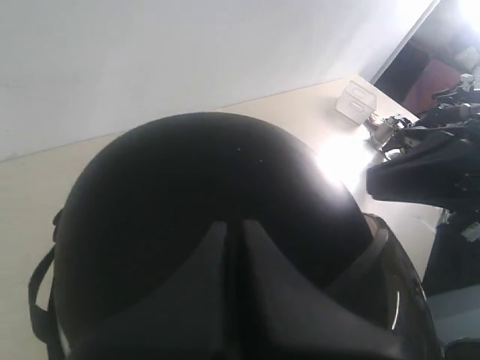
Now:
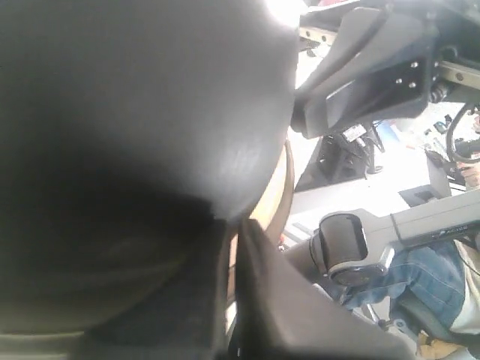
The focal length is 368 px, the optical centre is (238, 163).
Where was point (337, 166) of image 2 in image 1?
[462, 268]
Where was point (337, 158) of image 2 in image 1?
[459, 260]
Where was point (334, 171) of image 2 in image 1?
[460, 273]
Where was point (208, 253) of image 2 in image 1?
on the gripper
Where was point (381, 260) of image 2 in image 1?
out of view
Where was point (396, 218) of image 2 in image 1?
out of view
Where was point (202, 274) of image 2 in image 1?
on the gripper
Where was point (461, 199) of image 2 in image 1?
out of view
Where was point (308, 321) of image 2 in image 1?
on the gripper
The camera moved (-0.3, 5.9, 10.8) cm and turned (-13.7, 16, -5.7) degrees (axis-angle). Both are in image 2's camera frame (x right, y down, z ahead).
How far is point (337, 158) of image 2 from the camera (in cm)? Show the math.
In image 1: (459, 260)
Lens distortion: small
Corrected for the turn = (459, 260) rotated by (13.7, -16, 5.7) degrees = (326, 178)
Shift in y = 178 - 158 = 20 px
Pixels from centre = 178 - 163 = 15 px
Depth = (focal length · move down - pixels from centre · move ahead) / shift = (368 · 5.9 - 15 · 10.8) / 20 = (2171.2 - 162) / 20 = 2009.2 / 20 = 100.5 cm
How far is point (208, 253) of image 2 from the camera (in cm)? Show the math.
In image 1: it moves with the camera, so can't triangulate
Depth ≈ 9.2 cm
